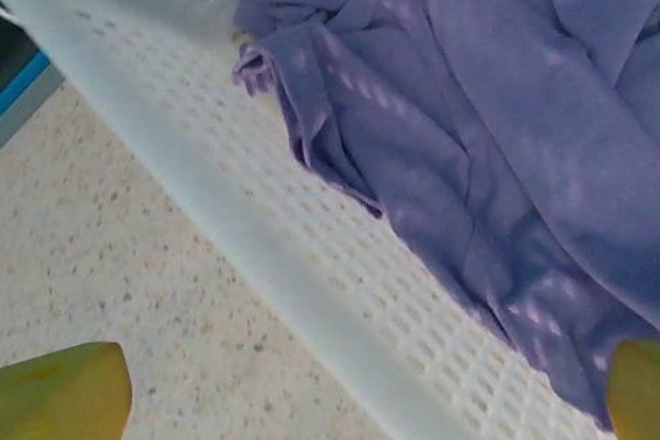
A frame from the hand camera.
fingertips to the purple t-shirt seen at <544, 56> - 0.16 metres.
